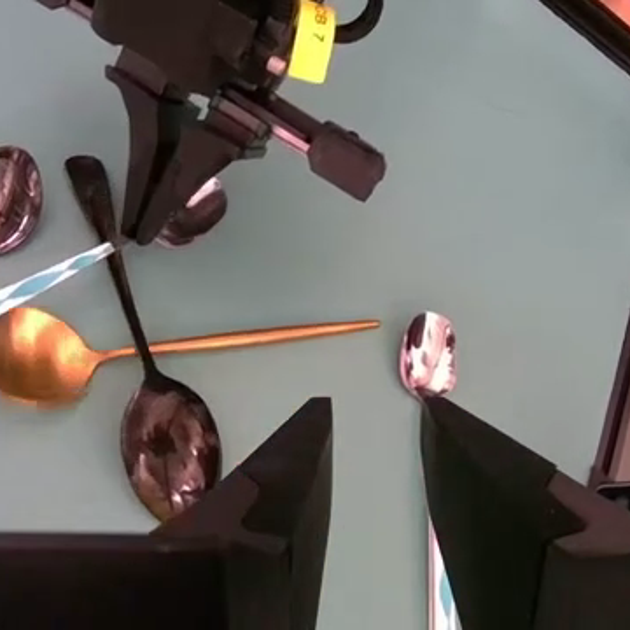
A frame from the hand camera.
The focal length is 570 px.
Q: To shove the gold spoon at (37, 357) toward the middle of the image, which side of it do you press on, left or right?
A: left
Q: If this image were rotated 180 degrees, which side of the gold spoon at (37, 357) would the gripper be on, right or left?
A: left
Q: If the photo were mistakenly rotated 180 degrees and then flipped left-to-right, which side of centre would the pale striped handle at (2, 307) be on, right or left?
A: left
